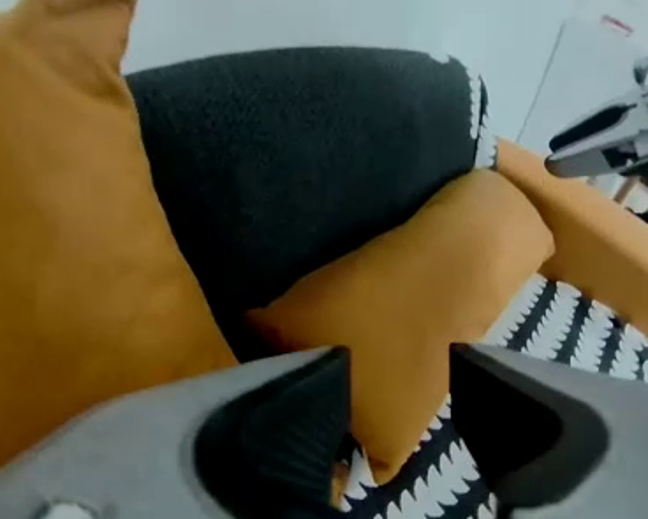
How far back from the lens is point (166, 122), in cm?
16.2 cm.

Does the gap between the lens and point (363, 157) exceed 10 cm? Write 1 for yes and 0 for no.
1

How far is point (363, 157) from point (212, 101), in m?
Somewhere around 0.143 m.

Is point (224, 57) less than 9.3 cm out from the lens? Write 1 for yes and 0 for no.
0

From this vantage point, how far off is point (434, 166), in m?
It's 0.306 m away.

